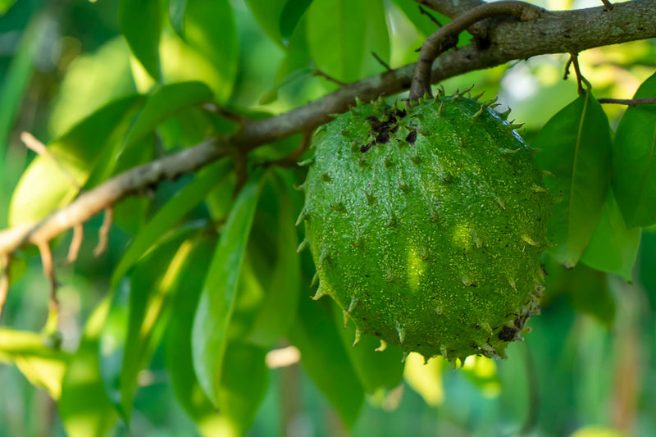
The green leaf at (221, 290) or the green spiny fruit at (429, 225), farther from camera?
a) the green leaf
b) the green spiny fruit
a
Please work out how wide the green spiny fruit at (429, 225) is.
a) 13.1 cm
b) 27.6 cm
a
What would the green leaf at (221, 290) measure tip to tip?
a) 12.5 cm
b) 20.9 cm
a
